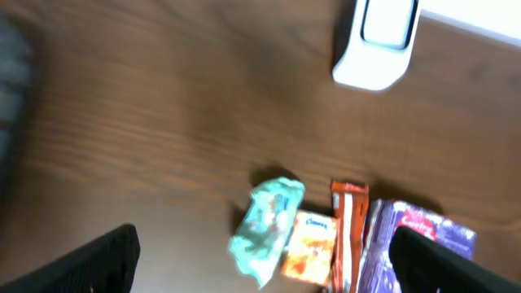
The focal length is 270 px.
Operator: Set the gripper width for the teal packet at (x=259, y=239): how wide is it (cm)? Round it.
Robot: Approx. 5 cm.
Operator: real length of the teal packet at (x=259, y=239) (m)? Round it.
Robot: Approx. 0.11 m.
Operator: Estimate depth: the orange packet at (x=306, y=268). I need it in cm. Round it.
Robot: Approx. 29 cm.
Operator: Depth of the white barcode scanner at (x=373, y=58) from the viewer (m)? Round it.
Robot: Approx. 0.32 m.
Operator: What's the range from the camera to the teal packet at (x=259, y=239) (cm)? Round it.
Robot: Approx. 28 cm.
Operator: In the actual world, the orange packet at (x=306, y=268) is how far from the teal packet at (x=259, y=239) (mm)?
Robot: Approx. 62 mm.
